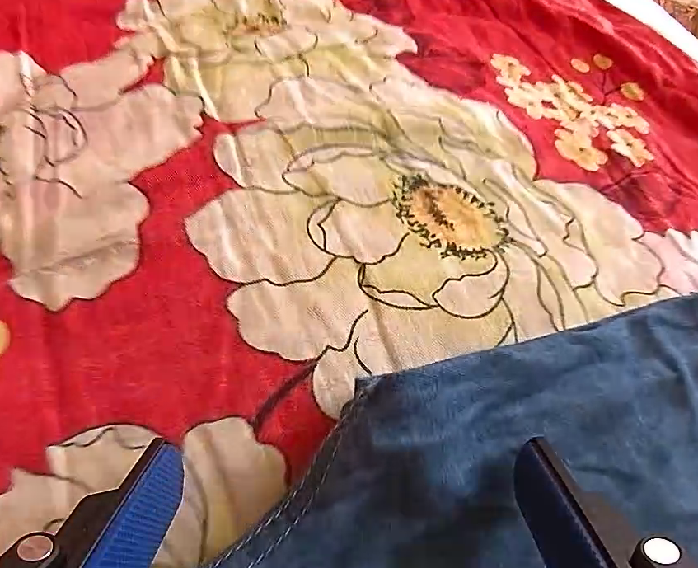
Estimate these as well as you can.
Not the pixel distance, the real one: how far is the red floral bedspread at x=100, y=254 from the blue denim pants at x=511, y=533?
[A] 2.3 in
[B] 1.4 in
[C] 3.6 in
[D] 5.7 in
D
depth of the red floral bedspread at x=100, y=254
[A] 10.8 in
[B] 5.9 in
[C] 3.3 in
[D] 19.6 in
B
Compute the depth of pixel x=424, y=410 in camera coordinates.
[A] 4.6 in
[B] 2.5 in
A
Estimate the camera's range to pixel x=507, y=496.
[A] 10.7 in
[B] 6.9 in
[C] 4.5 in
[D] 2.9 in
C
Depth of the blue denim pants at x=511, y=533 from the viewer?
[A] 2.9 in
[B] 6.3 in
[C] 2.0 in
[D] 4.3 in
D
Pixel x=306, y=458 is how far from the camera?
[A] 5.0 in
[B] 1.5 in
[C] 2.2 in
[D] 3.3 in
A
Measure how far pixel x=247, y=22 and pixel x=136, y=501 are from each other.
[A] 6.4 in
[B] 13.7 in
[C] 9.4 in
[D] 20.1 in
C
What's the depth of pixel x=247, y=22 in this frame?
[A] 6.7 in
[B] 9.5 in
B
